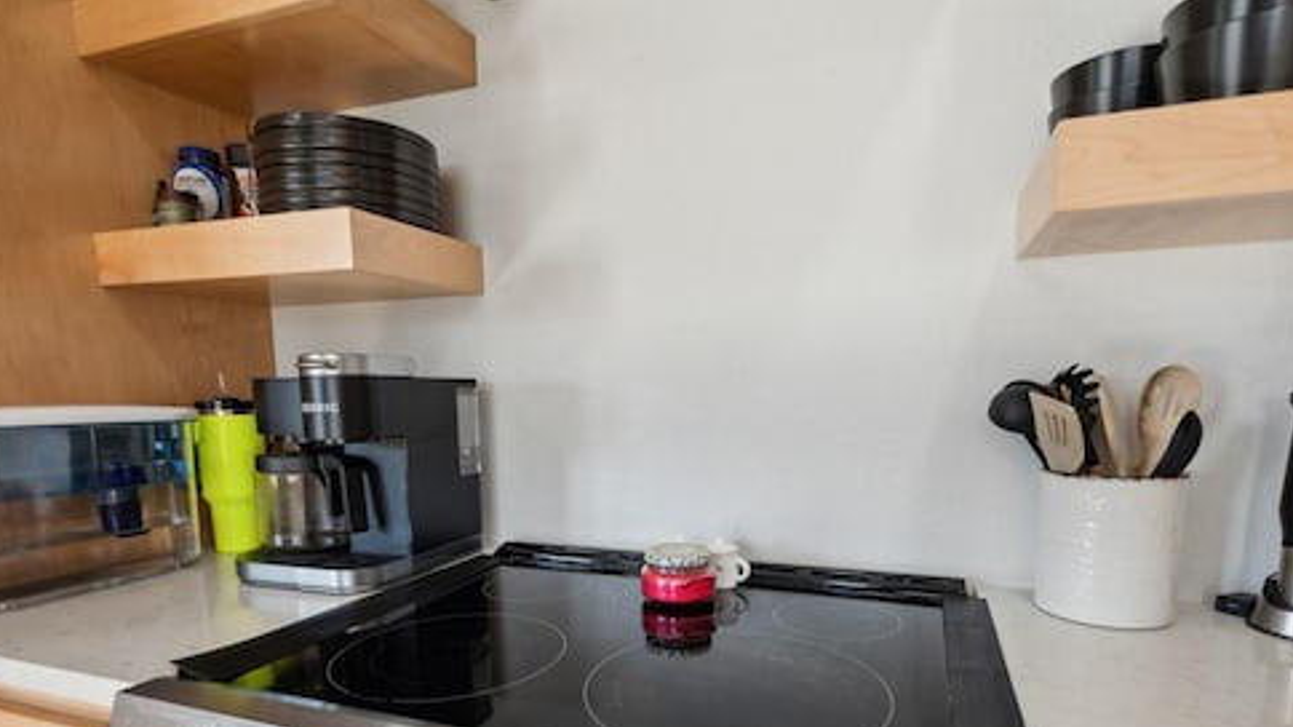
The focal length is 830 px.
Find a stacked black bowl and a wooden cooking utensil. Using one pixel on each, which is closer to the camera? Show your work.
Stacked black bowl: at (1267, 30), depth ≈ 72.4 cm
Wooden cooking utensil: at (1163, 410), depth ≈ 92.3 cm
Compare the depths: 72.4 < 92.3
Answer: stacked black bowl
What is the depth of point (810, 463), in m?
1.165
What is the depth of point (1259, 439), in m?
0.981
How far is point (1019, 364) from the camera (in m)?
1.057
